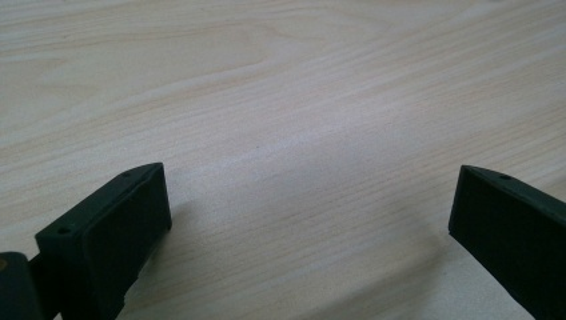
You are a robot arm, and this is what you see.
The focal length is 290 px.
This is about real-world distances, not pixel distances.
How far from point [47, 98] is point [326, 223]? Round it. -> ~0.12 m
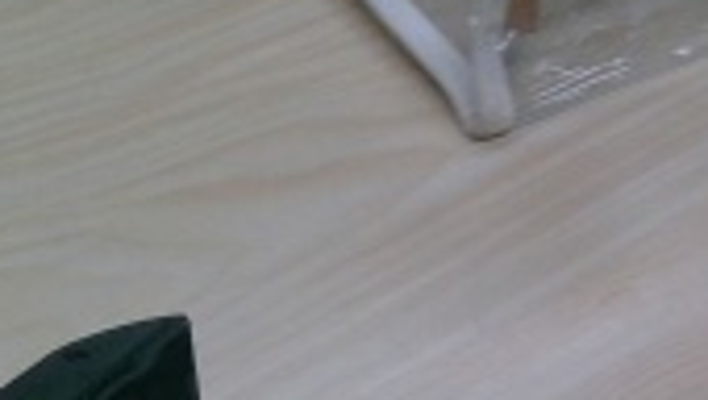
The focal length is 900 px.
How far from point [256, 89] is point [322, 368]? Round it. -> ~0.09 m
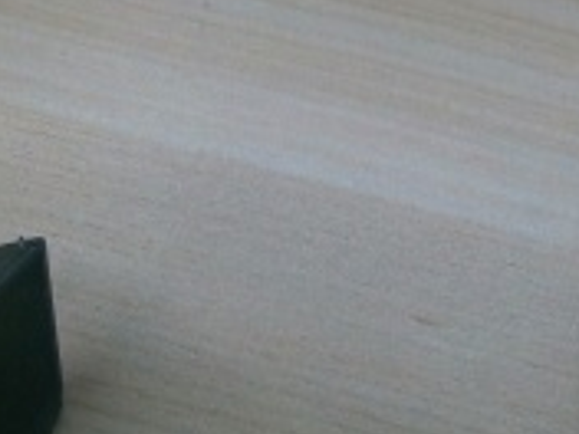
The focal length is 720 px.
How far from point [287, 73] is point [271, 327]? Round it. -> ~0.05 m
